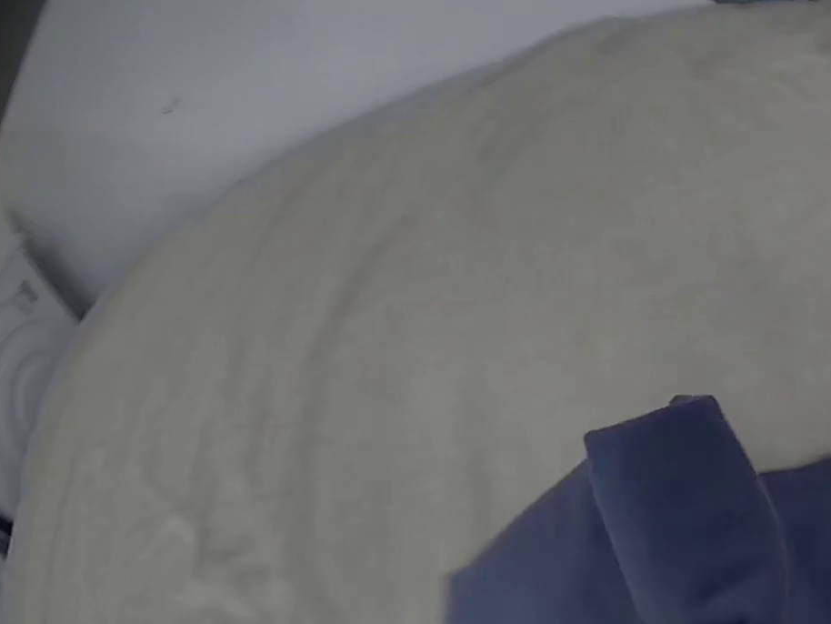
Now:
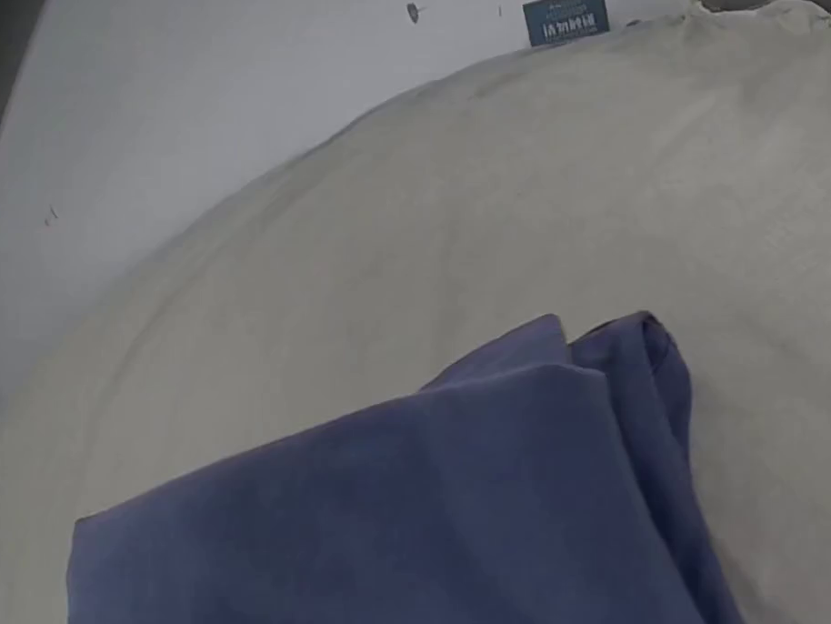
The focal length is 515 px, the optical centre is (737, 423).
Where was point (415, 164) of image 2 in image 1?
[671, 160]
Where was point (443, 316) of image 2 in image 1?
[784, 375]
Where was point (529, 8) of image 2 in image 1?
out of view
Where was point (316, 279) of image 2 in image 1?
[617, 284]
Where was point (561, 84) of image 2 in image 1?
[789, 90]
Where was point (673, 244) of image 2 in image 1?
out of view
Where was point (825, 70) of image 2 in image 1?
out of view
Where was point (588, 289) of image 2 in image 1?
out of view
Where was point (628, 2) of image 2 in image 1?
out of view
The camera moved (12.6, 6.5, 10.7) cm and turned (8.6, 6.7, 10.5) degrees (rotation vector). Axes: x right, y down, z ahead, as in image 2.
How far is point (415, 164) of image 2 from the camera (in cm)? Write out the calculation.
In image 1: (671, 160)
Lens distortion: too large to triangulate
Depth ≈ 35.4 cm
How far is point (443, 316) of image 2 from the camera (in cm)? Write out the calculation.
In image 1: (784, 375)
Lens distortion: too large to triangulate
Depth ≈ 21.0 cm
